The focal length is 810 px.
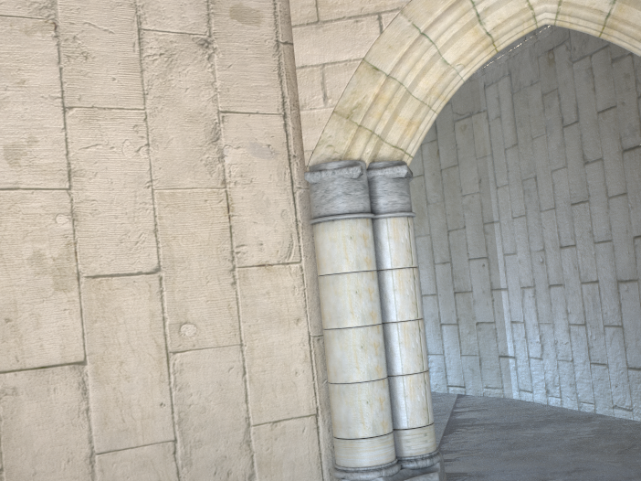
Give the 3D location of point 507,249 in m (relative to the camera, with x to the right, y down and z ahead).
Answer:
(1.85, 0.09, 7.98)

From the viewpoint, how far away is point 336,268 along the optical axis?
11.3ft

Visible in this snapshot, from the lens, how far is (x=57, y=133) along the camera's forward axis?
317 cm

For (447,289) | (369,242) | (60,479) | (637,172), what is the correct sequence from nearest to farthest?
(60,479), (369,242), (637,172), (447,289)

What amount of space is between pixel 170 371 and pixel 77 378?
1.21 ft

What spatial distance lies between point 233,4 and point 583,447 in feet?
12.4

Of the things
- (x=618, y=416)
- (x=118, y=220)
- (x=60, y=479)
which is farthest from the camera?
(x=618, y=416)

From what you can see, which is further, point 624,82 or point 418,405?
point 624,82

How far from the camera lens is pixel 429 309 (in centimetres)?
918

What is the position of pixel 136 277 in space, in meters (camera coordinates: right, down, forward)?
(-0.74, 0.15, 3.26)

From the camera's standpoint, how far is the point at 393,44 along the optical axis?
3.49 m

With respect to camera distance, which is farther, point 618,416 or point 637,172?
point 618,416

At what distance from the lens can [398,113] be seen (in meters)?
3.61

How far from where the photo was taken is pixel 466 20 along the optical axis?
3.50 metres

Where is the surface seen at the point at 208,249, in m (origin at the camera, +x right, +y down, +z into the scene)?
(-0.47, 0.04, 3.43)

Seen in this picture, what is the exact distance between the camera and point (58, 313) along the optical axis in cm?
310

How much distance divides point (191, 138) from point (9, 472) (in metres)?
1.48

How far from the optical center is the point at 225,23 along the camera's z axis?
3581 mm

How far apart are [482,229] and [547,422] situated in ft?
7.81

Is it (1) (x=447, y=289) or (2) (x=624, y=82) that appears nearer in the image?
(2) (x=624, y=82)

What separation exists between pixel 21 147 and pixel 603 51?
15.7 feet

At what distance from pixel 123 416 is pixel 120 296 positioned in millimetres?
468

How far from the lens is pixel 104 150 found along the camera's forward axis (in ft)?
10.7
